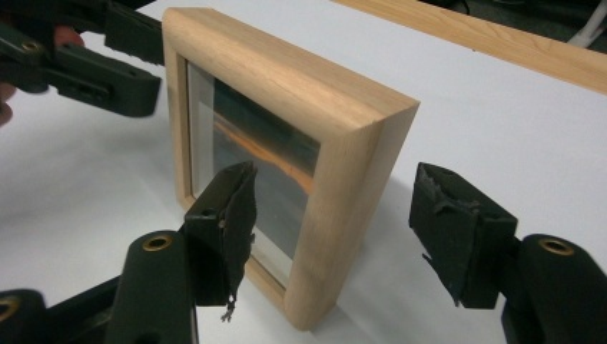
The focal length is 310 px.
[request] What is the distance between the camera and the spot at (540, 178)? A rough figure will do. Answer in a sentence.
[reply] The camera's distance to the spot at (540, 178) comes out to 21 centimeters.
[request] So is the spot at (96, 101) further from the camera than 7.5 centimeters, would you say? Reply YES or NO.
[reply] YES
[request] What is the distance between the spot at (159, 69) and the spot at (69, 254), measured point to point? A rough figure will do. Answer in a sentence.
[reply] The spot at (159, 69) and the spot at (69, 254) sit about 21 centimeters from each other.
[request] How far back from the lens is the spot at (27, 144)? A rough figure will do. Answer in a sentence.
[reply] The camera's distance to the spot at (27, 144) comes out to 28 centimeters.
